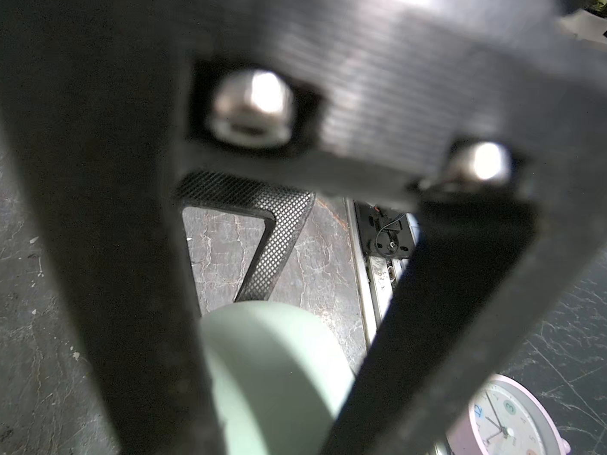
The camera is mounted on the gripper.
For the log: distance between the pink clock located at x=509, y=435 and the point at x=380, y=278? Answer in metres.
0.163 m.
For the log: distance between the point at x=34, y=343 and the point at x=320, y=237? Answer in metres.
0.311 m.
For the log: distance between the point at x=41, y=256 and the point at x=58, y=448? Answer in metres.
0.168 m.
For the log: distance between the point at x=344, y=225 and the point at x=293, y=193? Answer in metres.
0.296 m.
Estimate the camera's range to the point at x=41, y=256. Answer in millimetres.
269 mm.
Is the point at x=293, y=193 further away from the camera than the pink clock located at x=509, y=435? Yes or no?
No.
